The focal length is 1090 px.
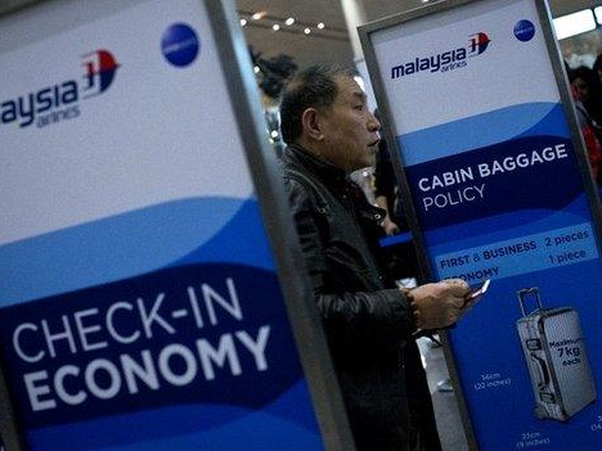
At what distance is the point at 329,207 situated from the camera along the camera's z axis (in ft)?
8.21

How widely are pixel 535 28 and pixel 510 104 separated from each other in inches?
10.9

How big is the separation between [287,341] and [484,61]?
8.12 feet

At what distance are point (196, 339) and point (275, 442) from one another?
196 mm

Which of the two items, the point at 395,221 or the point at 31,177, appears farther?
the point at 395,221

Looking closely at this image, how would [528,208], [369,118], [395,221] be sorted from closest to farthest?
[369,118] → [528,208] → [395,221]

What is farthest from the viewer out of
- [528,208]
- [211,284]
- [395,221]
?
[395,221]

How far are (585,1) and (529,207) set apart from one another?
15.2m

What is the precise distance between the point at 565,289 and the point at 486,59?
87 cm

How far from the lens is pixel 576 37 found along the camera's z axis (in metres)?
14.3

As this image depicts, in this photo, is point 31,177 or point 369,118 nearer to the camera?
point 31,177

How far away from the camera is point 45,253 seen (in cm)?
172

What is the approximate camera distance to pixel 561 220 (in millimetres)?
3858

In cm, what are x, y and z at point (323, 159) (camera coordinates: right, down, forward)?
(6, -16, 271)

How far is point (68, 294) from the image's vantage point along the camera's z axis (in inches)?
67.5

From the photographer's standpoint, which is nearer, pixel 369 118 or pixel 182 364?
pixel 182 364

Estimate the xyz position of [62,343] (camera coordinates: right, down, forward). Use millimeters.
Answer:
(-374, 186, 1726)

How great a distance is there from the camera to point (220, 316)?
1.63 m

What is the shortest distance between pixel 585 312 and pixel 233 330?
2529 mm

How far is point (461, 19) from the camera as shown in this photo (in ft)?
12.7

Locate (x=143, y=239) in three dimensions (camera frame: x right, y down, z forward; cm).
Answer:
(-24, 2, 166)

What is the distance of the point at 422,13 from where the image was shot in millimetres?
3894

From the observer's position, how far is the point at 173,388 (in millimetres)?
1677
